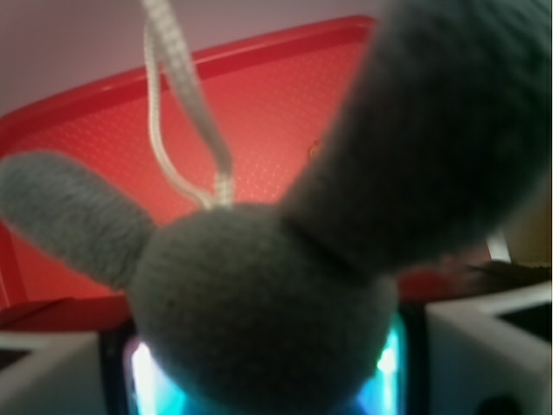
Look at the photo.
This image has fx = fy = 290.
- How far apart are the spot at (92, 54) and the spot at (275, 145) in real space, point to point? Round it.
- Estimated: 16 centimetres.
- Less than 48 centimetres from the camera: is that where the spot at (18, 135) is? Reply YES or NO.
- YES
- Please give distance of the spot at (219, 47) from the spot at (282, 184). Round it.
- Approximately 12 centimetres.
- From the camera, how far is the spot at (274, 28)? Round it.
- Somewhere near 23 centimetres.
